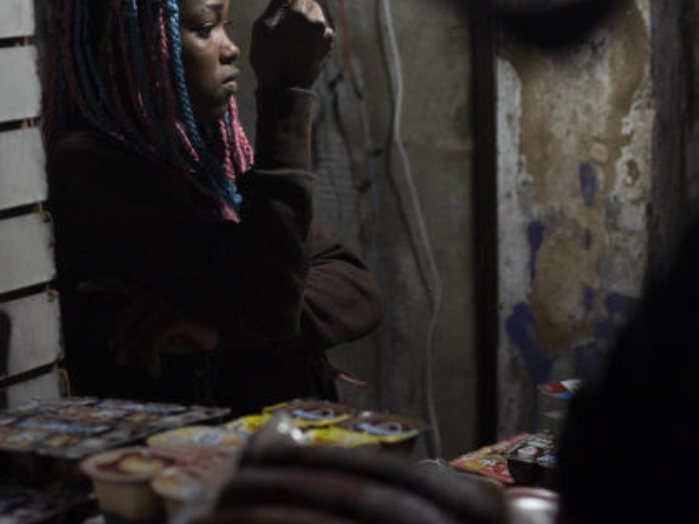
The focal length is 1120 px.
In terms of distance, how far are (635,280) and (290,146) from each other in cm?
188

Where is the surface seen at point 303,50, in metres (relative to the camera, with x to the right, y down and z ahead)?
(-0.13, -0.62, 3.21)

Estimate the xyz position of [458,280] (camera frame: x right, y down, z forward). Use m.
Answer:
(0.48, 0.08, 4.98)

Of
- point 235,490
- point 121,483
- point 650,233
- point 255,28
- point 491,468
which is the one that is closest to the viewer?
point 235,490

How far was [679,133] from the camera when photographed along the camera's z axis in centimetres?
467

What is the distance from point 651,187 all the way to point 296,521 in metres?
3.34

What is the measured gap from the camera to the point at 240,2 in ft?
17.1

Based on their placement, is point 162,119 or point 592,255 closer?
point 162,119

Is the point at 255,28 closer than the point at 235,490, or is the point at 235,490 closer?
the point at 235,490

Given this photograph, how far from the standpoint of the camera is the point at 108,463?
198 centimetres

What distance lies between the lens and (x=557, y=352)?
473 centimetres

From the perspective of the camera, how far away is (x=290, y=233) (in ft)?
10.2

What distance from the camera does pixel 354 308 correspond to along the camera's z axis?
359 cm

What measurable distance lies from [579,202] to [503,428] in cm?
106

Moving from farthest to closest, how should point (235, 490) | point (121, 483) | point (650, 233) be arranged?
point (650, 233)
point (121, 483)
point (235, 490)

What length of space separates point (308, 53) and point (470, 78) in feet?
5.47

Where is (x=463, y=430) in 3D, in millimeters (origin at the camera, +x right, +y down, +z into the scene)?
(501, 743, 5084)

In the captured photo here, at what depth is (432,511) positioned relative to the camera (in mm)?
1386

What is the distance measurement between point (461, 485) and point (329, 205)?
3.76 metres

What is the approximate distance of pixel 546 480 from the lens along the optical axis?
2409 millimetres

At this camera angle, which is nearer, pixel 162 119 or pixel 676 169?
pixel 162 119

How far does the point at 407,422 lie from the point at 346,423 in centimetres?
12

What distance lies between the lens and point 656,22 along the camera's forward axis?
4327mm
